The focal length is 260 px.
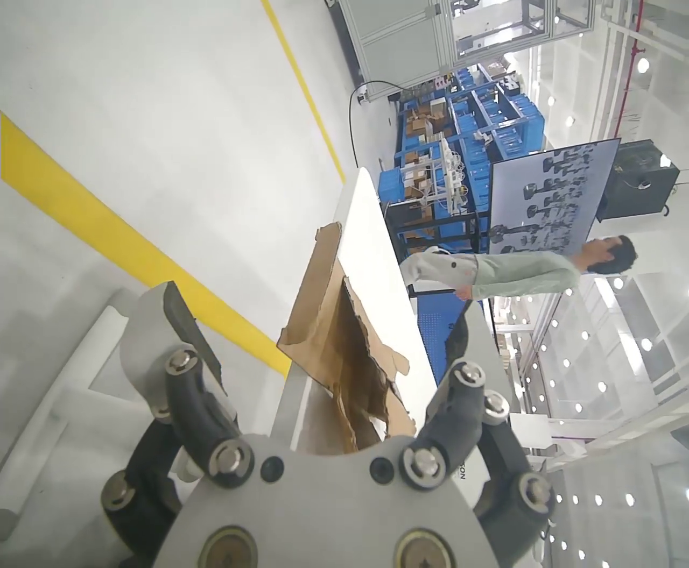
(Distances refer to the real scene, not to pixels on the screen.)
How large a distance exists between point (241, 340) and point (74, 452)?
1.731 feet

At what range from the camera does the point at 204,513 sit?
51 mm

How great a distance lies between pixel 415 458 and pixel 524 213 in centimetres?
263.8

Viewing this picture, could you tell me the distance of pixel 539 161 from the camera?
1717 millimetres

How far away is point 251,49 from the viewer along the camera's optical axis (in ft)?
3.622

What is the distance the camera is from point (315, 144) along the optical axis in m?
1.619

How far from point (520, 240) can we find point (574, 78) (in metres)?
4.452

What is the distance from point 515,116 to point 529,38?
5.018ft

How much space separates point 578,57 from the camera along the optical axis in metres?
3.783

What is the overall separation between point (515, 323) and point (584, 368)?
1.446m

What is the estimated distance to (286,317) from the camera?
3.909 feet

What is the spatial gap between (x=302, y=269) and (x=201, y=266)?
2.011ft

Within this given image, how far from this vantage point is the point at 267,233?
111.6 cm

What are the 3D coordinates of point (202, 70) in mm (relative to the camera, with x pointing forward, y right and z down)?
(852, -442, -765)

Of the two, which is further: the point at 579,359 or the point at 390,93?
the point at 579,359

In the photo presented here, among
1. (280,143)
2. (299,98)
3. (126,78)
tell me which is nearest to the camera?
(126,78)

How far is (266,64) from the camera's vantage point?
1.193 m

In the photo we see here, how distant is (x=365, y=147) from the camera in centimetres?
269.2

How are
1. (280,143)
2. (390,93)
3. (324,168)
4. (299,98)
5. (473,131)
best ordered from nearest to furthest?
(280,143) < (299,98) < (324,168) < (390,93) < (473,131)

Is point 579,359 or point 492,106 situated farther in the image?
point 579,359

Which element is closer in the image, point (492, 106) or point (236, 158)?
point (236, 158)

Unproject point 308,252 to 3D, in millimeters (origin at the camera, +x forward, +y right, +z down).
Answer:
(1415, -115, -198)

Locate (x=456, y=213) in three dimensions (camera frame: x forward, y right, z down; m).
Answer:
(2.703, 1.350, -0.798)
